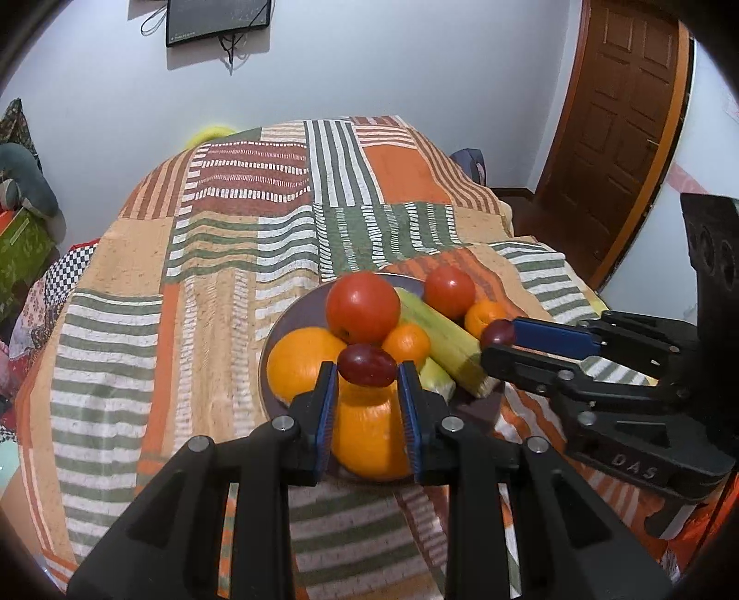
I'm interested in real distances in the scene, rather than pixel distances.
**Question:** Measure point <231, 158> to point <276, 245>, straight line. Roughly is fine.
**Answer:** Approximately 20 centimetres.

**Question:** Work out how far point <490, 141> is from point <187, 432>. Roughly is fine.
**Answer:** Approximately 191 centimetres.

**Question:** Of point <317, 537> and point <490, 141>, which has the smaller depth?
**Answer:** Point <317, 537>.

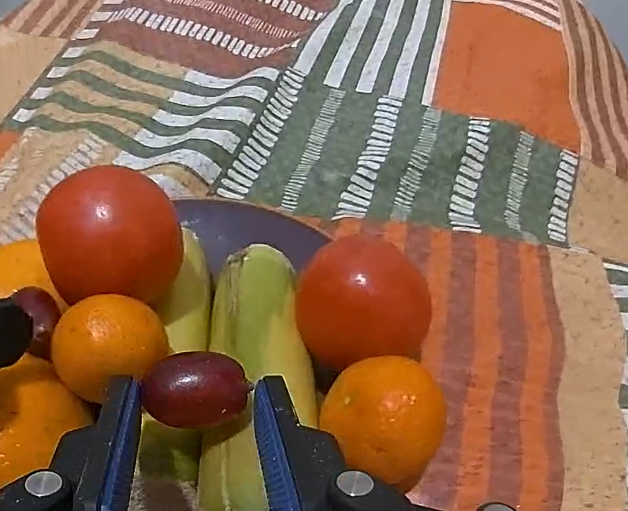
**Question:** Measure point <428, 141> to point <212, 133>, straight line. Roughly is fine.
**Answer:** Approximately 14 centimetres.

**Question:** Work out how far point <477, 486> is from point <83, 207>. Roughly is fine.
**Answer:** Approximately 16 centimetres.

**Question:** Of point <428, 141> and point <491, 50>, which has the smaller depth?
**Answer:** Point <428, 141>.

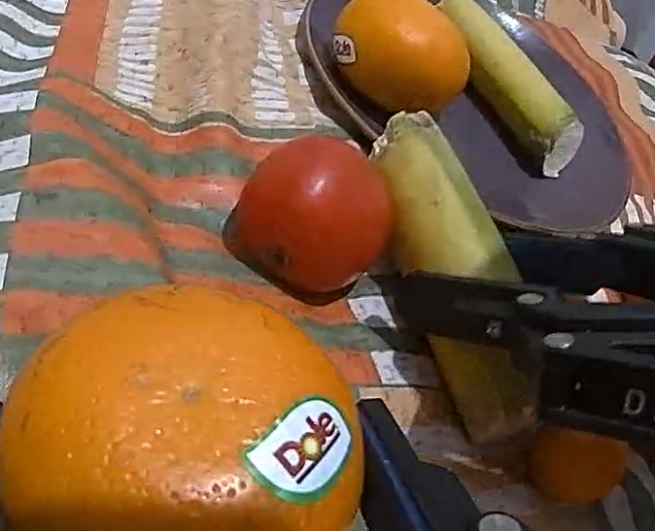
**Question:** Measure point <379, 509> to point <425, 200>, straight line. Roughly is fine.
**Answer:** Approximately 12 centimetres.

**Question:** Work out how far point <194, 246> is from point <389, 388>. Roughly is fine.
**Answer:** Approximately 8 centimetres.

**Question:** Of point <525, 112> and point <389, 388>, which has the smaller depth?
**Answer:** Point <389, 388>.

